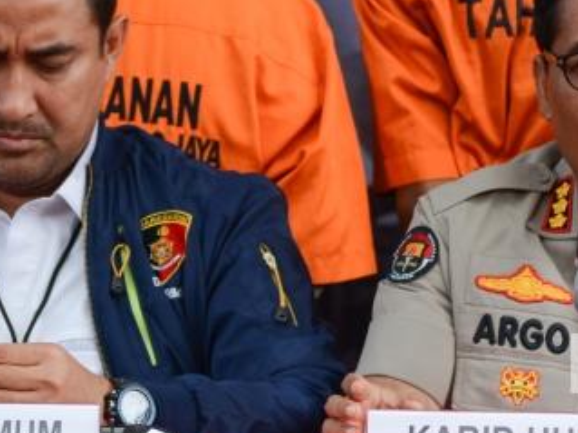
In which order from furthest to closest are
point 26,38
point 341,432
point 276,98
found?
point 276,98, point 26,38, point 341,432

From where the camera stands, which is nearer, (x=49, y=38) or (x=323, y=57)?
(x=49, y=38)

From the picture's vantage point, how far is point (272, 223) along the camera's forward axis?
235 inches

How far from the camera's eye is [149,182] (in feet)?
19.5

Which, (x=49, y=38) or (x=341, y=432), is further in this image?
(x=49, y=38)

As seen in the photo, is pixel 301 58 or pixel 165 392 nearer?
pixel 165 392

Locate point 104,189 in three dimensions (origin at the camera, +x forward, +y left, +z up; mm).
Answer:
(5890, 272, 40)

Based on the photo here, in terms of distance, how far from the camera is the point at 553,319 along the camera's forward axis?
5685 mm

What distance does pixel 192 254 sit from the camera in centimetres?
579

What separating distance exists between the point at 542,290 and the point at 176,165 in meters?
0.64

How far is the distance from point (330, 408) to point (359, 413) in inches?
3.3

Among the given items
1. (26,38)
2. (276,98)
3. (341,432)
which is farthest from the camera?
(276,98)

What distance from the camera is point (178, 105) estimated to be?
22.2 feet

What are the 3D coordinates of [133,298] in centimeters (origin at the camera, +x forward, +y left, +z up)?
(570, 22, -12)

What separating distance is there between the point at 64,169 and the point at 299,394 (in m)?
0.72

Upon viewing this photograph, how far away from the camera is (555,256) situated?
589cm

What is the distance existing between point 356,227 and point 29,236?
1170 millimetres

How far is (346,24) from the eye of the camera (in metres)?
7.89

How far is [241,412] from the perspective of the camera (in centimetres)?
516

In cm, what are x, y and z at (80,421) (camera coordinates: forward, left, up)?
(406, 21, -21)

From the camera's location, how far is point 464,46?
681 centimetres

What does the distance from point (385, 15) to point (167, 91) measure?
1.42 ft

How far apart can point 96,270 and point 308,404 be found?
1.60 ft
